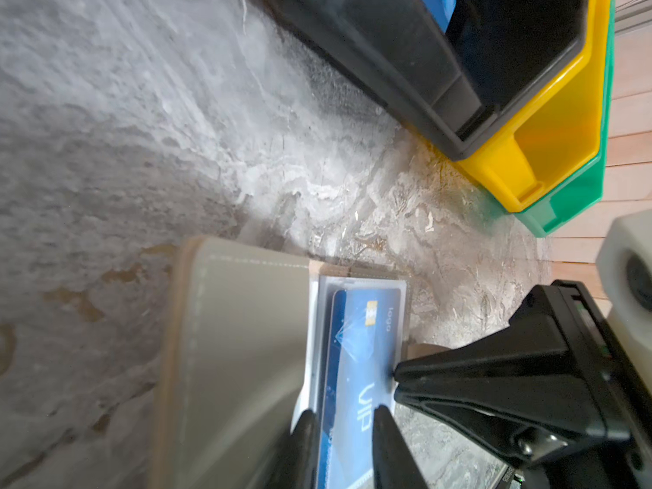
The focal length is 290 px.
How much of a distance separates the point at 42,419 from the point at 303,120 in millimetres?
116

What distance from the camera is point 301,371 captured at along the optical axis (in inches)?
4.22

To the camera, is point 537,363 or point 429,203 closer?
point 537,363

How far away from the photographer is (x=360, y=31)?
0.301 feet

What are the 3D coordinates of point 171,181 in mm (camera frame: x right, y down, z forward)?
(-45, -17, 90)

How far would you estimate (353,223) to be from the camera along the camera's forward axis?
0.145m

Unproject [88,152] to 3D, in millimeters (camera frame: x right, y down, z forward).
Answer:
(-59, -21, 77)

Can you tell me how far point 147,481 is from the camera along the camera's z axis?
3.39 inches

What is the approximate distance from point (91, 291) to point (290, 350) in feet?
0.194

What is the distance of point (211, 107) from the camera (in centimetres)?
9.7

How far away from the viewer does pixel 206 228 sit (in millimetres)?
97

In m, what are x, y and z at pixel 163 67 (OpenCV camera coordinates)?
(-0.046, -0.047, 0.088)

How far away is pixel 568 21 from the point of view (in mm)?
131

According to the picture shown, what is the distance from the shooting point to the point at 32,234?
7.1cm

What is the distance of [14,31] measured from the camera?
6.9 cm

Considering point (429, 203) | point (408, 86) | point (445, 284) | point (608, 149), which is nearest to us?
point (408, 86)

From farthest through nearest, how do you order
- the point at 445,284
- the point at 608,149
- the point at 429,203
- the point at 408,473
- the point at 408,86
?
the point at 608,149
the point at 445,284
the point at 429,203
the point at 408,86
the point at 408,473

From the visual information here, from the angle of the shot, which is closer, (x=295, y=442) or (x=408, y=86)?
(x=295, y=442)

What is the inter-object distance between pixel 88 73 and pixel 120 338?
0.063 metres

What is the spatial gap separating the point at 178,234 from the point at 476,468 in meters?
0.363

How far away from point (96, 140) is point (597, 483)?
0.214 meters

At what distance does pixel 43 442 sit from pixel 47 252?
0.043 m
